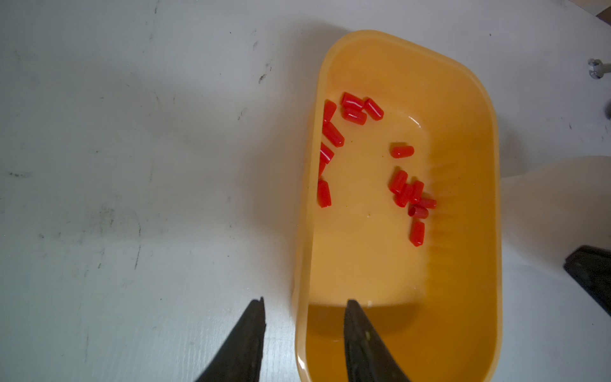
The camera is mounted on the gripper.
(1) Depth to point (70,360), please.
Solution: ~0.142 m.
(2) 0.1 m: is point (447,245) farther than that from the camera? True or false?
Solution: True.
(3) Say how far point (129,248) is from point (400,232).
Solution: ~0.236 m.
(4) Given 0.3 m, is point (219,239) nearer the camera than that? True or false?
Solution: True.
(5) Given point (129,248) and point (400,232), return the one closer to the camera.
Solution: Point (129,248).
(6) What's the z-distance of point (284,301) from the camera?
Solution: ~0.183 m.
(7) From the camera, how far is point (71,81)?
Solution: ~0.157 m.
